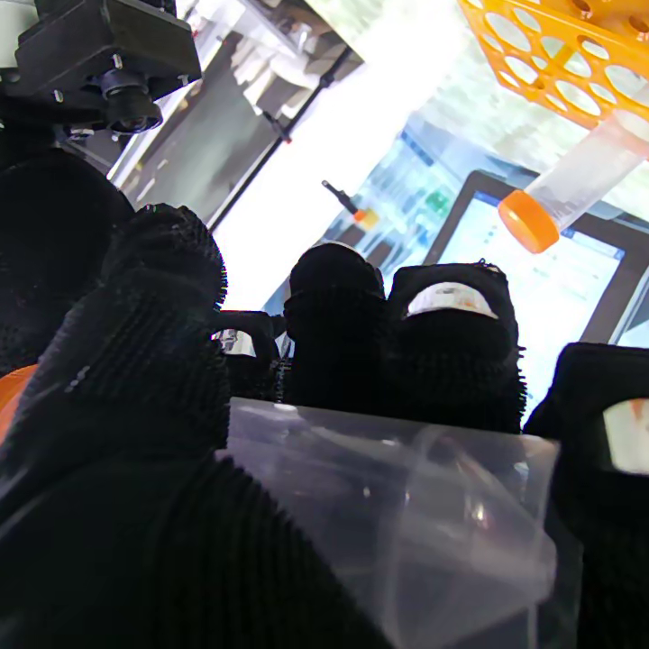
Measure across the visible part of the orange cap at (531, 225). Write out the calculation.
Physical size ≈ 3.3 cm
Edge pixels: (504, 198), (551, 244)
Size in the image = √((551 − 504)² + (244 − 198)²) = 66 px
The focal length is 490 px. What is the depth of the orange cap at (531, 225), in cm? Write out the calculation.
Depth = focal length × physical size / size in the image = 490 × 3.3 / 66 = 24.5 cm
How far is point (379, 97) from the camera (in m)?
1.194
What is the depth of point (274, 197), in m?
1.342
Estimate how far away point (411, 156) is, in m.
1.024
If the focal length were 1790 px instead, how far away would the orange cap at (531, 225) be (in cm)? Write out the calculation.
Depth = focal length × physical size / size in the image = 1790 × 3.3 / 66 = 89.5 cm
